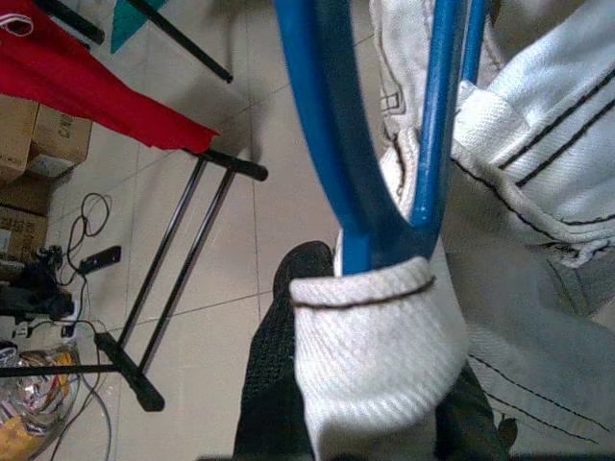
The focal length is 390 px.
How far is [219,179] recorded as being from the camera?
42.03 inches

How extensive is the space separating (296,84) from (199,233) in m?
1.029

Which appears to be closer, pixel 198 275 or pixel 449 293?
pixel 449 293

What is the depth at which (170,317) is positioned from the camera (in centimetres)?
104.6

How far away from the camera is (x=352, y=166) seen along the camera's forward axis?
5.6 cm

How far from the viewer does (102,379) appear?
1139 mm

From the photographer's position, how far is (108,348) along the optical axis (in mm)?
1120

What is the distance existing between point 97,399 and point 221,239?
0.621m

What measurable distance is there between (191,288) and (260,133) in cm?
44.8

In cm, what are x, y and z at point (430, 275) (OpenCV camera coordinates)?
(2.0, 0.7, 6.4)

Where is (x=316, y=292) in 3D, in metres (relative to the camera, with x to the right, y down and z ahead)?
(0.001, 0.010, 0.061)

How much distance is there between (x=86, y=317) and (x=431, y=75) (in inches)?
56.95

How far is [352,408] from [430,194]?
0.121 feet

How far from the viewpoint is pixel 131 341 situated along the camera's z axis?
1113mm

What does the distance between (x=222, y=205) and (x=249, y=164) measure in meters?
0.137

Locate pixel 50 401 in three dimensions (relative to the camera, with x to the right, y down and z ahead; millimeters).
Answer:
(-762, 498, 1136)

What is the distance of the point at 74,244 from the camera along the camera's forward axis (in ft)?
4.674

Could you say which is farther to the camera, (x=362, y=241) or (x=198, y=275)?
(x=198, y=275)

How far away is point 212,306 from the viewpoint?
97.5 cm

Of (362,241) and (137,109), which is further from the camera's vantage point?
(137,109)

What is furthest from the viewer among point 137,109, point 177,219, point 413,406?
point 177,219

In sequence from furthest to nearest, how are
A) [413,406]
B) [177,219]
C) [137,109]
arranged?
[177,219] > [137,109] > [413,406]

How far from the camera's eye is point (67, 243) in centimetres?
145.4
